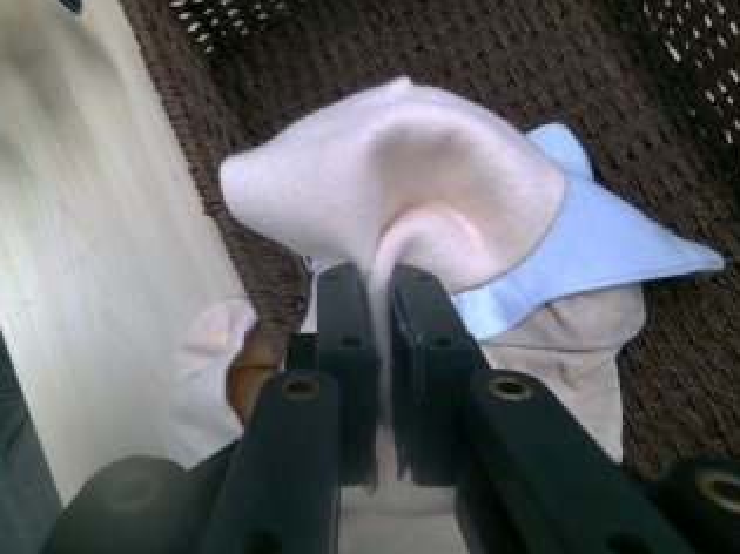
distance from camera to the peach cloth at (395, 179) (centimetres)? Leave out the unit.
11
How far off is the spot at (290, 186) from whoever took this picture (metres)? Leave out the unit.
0.11
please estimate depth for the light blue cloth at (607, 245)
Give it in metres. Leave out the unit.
0.27
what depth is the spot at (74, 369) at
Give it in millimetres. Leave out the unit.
310
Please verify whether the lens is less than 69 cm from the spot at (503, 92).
yes
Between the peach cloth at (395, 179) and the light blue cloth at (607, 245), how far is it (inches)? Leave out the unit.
7
